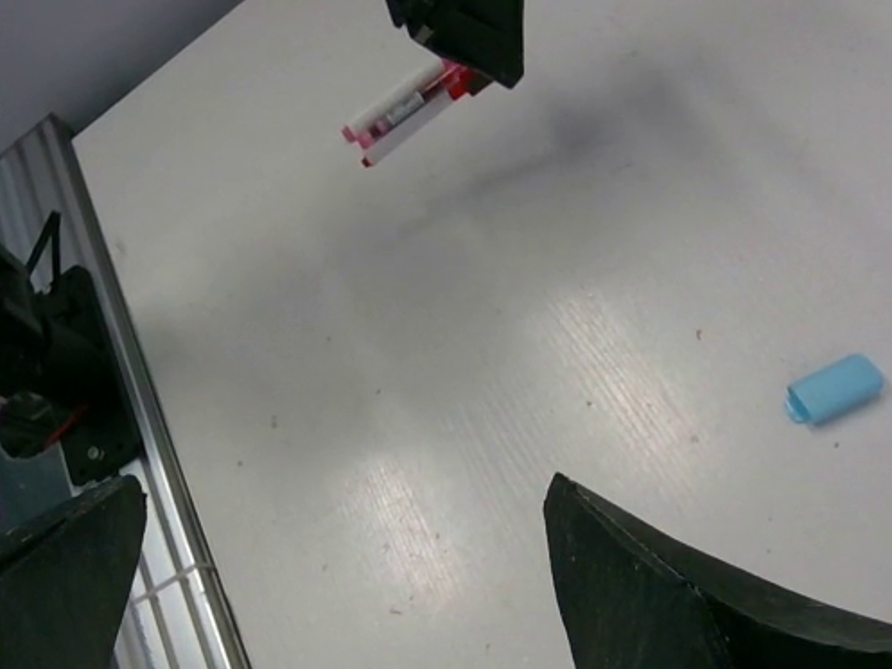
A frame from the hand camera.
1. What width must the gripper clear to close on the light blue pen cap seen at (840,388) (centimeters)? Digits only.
2.6
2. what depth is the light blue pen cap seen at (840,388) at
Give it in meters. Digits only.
0.371
